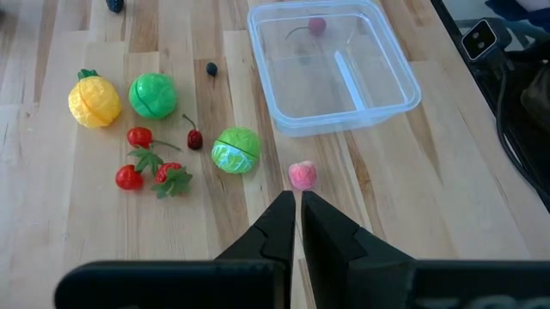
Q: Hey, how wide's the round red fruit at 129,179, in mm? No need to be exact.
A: 24 millimetres
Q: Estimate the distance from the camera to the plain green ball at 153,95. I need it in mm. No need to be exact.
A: 301 millimetres
